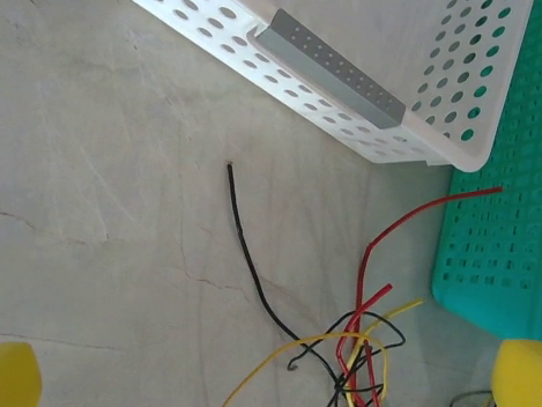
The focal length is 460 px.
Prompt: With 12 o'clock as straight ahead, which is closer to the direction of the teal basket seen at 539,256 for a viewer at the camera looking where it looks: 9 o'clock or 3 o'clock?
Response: 3 o'clock

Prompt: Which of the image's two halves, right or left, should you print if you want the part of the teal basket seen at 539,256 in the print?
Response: right

